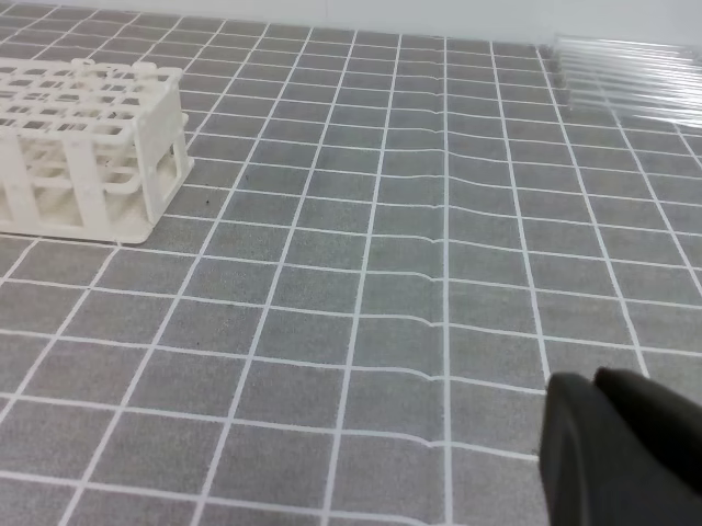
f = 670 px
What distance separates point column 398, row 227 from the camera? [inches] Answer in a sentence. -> Looking through the camera, point column 398, row 227 is about 16.1 in away.
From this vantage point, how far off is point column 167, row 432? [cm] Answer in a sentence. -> The estimated depth of point column 167, row 432 from the camera is 27.9 cm.
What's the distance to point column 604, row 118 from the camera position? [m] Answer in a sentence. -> From the lens, point column 604, row 118 is about 0.547 m away.
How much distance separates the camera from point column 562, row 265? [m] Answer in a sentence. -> The distance between the lens and point column 562, row 265 is 0.383 m.
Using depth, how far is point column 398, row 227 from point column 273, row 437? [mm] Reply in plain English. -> Straight-line distance, point column 398, row 227 to point column 273, row 437: 175 mm.
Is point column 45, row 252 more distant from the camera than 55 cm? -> Nope.
